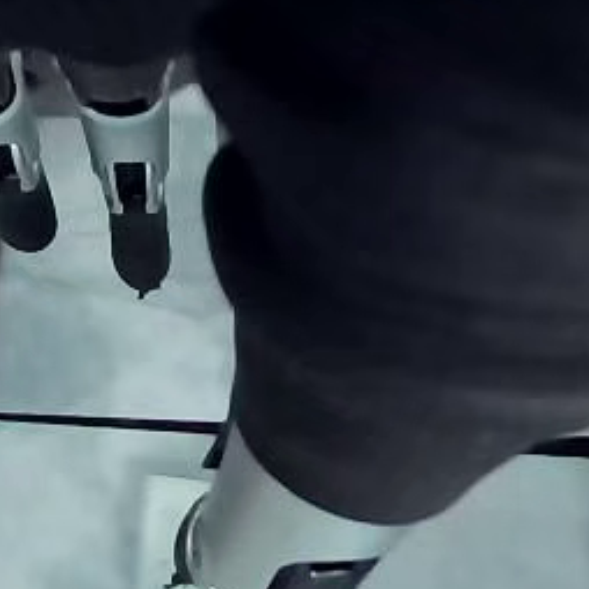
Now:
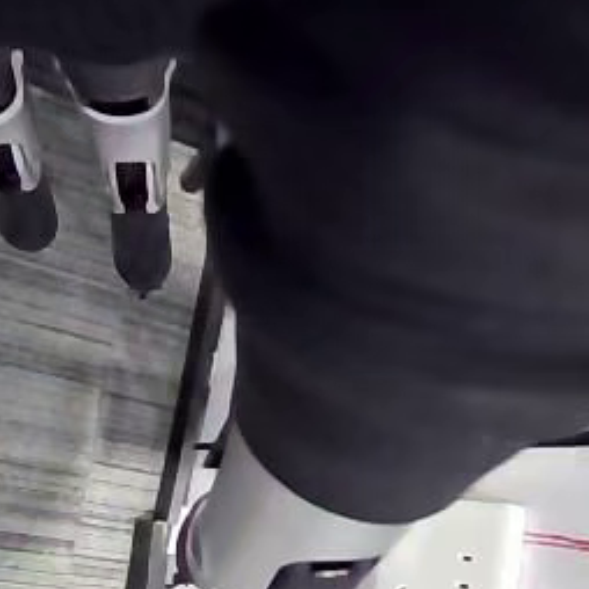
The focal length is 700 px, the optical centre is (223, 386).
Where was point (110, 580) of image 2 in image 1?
out of view
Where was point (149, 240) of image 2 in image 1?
on the gripper
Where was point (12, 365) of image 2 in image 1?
out of view
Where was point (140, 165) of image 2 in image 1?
on the gripper
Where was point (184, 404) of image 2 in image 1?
out of view
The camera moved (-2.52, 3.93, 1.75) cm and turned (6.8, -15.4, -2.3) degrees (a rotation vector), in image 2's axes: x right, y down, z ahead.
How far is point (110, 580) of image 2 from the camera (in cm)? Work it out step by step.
In image 1: out of view, so can't triangulate
Depth by eye ≈ 65.2 cm
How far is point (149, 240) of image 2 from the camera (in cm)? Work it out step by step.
In image 1: it moves with the camera, so can't triangulate
Depth by eye ≈ 17.8 cm
